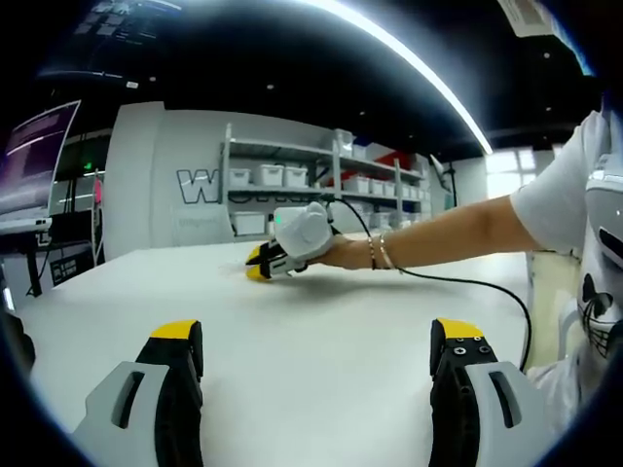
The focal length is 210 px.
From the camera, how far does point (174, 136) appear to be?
6.965ft

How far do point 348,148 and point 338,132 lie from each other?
0.30 meters

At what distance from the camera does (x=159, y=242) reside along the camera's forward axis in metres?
2.07

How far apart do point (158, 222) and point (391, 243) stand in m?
2.76

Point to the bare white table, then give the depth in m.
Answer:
(311, 311), 0.229 m

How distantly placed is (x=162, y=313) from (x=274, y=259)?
204 millimetres

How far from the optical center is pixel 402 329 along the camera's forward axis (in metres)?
0.17

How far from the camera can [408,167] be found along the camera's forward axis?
4.48m

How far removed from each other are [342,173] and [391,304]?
11.438 ft

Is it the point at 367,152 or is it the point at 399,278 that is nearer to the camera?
the point at 399,278

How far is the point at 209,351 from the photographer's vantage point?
13.6 cm

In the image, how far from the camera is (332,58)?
1.83 m

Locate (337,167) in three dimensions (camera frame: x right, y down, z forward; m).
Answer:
(0.302, -0.890, 2.719)

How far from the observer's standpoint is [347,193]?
296.9 centimetres

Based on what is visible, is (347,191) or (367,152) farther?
(367,152)

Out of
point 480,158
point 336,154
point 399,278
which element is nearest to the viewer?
point 399,278

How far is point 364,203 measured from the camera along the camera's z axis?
143.01 inches

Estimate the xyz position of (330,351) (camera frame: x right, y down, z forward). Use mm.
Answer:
(12, 96, 148)
